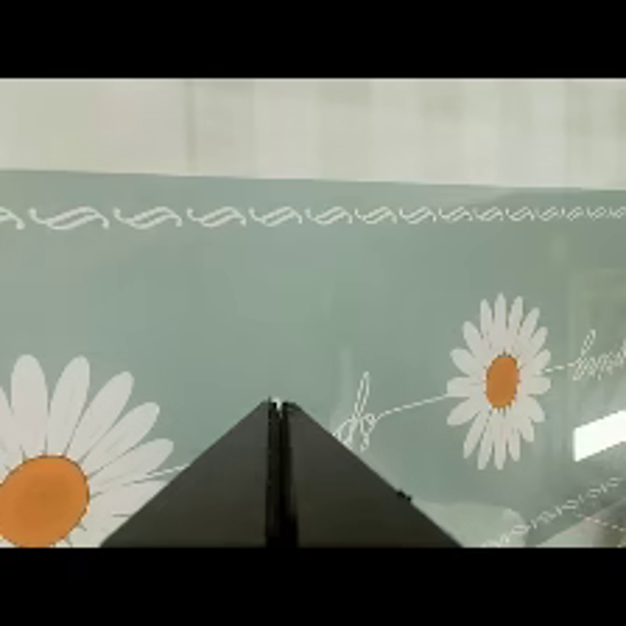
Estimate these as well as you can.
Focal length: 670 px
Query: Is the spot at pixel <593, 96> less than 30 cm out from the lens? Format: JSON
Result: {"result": false}
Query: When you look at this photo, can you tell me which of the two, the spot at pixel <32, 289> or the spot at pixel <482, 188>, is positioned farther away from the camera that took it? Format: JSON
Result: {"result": "spot at pixel <482, 188>"}
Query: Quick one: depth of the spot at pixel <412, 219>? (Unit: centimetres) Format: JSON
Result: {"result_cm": 39.5}
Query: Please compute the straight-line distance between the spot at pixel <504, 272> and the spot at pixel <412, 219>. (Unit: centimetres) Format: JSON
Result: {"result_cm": 9.8}
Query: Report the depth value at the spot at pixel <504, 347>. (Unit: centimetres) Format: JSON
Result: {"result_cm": 46.1}
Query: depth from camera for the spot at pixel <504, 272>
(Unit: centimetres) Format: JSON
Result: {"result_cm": 45.5}
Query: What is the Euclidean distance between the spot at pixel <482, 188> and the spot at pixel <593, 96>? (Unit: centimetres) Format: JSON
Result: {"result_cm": 15.5}
